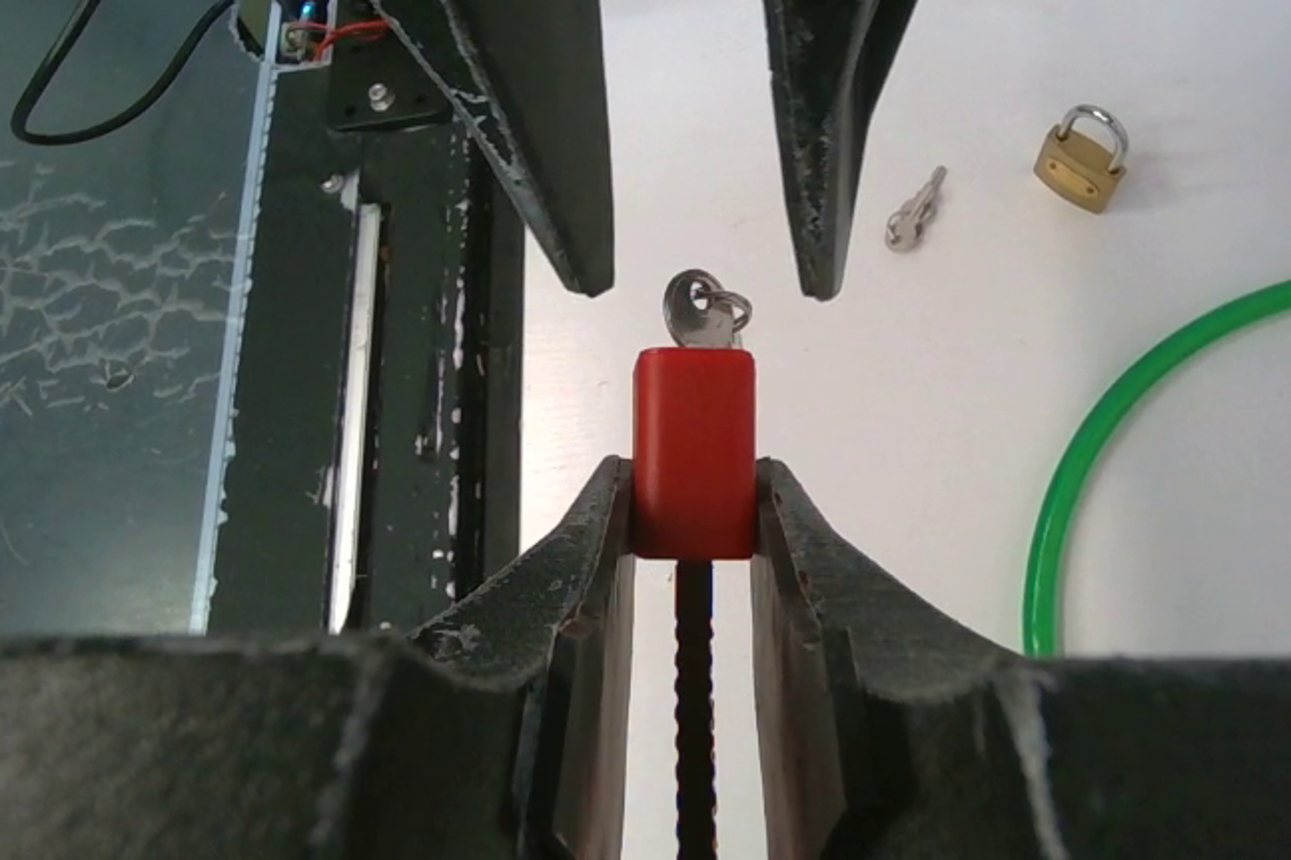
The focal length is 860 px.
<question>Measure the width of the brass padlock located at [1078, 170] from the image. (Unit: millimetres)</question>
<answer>I'd estimate 36 millimetres.</answer>
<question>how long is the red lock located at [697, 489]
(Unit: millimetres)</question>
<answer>30 millimetres or so.</answer>
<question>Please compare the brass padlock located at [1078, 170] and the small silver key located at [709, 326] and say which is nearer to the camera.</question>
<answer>The small silver key is in front.</answer>
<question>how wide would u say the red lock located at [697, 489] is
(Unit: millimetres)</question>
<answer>Around 17 millimetres across.</answer>
